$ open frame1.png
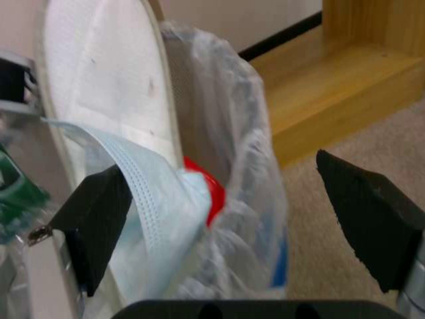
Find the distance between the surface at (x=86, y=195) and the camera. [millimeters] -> 86 mm
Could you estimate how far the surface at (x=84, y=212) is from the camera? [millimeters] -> 79 mm
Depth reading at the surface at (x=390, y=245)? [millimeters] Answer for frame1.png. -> 78 mm
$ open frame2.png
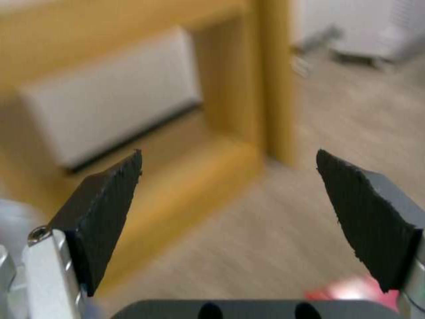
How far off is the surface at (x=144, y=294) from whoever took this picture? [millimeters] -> 564 mm
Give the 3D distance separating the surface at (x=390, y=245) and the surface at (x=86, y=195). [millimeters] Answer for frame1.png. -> 116 mm
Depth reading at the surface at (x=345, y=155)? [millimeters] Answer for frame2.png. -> 761 mm
